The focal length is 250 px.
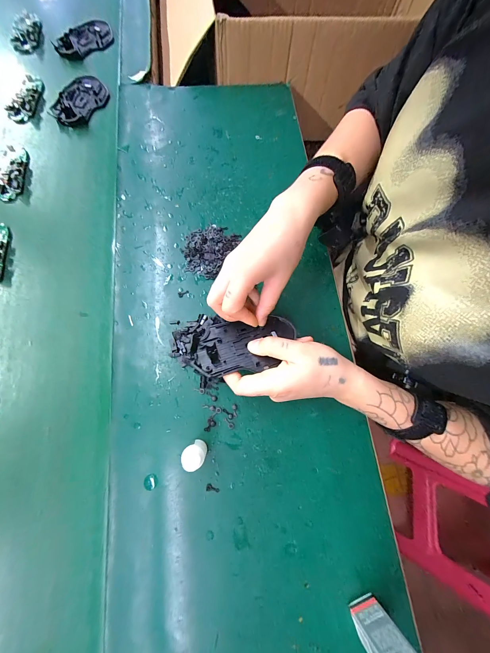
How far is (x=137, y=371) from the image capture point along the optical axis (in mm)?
296

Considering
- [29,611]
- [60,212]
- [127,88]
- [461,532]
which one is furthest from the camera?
[461,532]

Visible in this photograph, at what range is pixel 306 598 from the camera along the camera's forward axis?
247 millimetres

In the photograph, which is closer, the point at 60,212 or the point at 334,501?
the point at 334,501

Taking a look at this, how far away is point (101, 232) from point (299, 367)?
342mm

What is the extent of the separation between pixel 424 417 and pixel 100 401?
356 millimetres

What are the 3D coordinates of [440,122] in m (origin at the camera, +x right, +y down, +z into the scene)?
(0.147, -0.153, 0.185)

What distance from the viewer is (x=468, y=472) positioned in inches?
10.19

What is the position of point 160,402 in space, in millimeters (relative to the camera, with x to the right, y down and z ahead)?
(-100, 89, 289)

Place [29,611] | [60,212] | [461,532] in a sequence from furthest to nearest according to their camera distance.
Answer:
1. [461,532]
2. [60,212]
3. [29,611]

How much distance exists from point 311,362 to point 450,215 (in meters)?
0.156

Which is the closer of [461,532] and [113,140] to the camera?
[113,140]

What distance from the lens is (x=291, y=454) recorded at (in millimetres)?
280

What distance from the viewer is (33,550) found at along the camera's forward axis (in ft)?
0.828

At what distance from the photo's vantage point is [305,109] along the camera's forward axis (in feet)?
1.628

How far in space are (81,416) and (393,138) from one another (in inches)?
17.15

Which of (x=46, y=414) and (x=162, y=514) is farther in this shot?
(x=46, y=414)

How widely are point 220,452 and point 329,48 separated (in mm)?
656

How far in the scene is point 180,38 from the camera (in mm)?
714

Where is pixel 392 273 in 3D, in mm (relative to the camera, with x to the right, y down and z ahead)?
(146, -52, 243)

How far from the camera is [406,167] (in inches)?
8.31

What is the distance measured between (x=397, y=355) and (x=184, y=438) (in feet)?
0.805

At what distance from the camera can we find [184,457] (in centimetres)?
23.2
